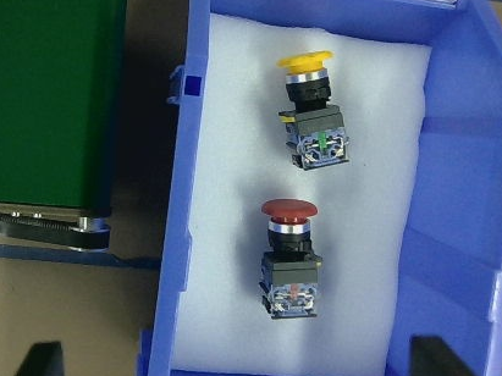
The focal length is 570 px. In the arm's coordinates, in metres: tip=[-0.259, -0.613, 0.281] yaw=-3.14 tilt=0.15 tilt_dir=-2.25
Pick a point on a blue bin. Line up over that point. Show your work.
Blue bin: pixel (479, 141)
Going straight down, the gripper lands at: (189, 255)
Error right in the image ≈ 0.187 m
Error up in the image ≈ 0.059 m
Image right, in the arm's axes = (cos(yaw), sin(yaw)) = (cos(-3.14), sin(-3.14)) = (-1.000, -0.002)
Image up, in the arm's axes = (-sin(yaw), cos(yaw)) = (0.002, -1.000)
Move = error right * image right + error up * image up = 0.187 * (-1.000, -0.002) + 0.059 * (0.002, -1.000) = (-0.187, -0.059) m
Target = tip + move = (-0.259, -0.613) + (-0.187, -0.059) = (-0.446, -0.672) m
Distance to move = sqrt((-0.187)^2 + (-0.059)^2) = 0.196 m
Lined up before moving (within 0.02 m)? 0.196 >= 0.02, so no
